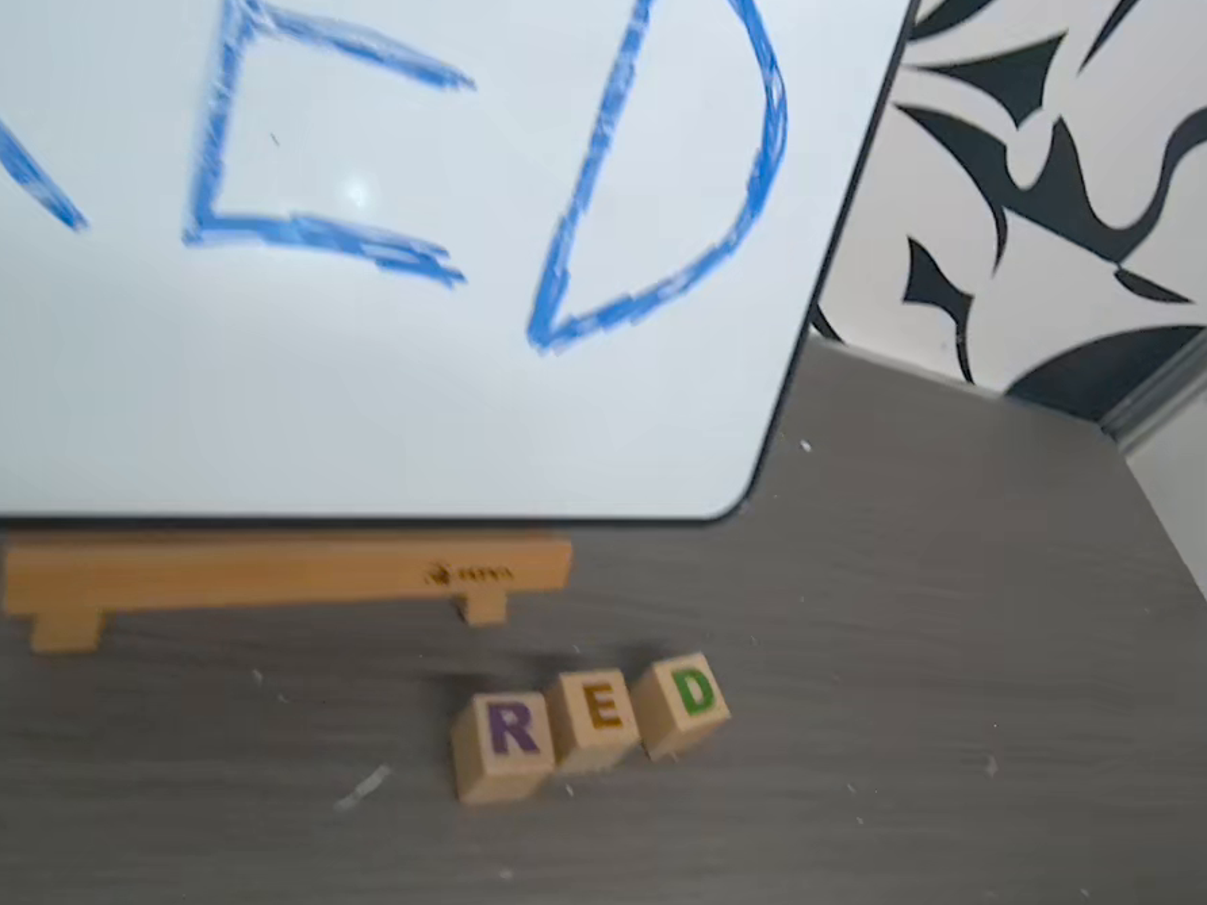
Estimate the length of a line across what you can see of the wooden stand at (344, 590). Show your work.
Physical size ~ 19.1 cm
Opposite edges: (3, 594), (559, 589)
Size in the image = sqrt((559 - 3)**2 + (594 - 589)**2) = 556 px
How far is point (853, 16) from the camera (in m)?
0.35
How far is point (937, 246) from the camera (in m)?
0.72
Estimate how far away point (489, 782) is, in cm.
34.1
